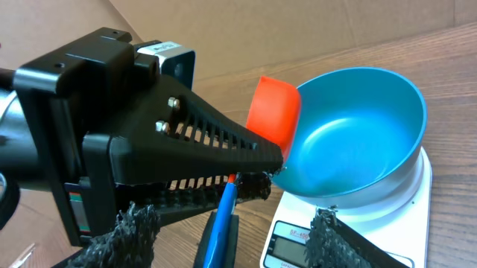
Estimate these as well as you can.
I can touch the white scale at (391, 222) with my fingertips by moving 15 centimeters right, 10 centimeters down and 10 centimeters forward.
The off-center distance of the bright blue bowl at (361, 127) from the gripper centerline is 15 centimeters right.
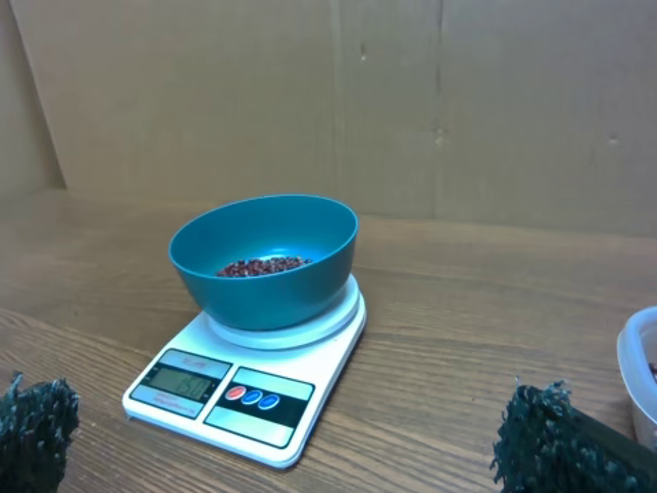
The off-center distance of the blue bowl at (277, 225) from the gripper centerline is 2 centimeters left.
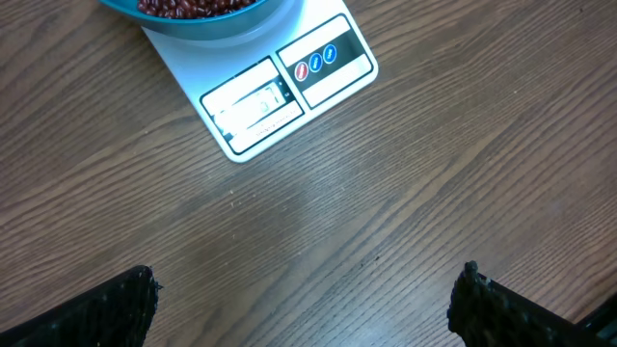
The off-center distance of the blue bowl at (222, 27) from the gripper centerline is 6 centimeters left.
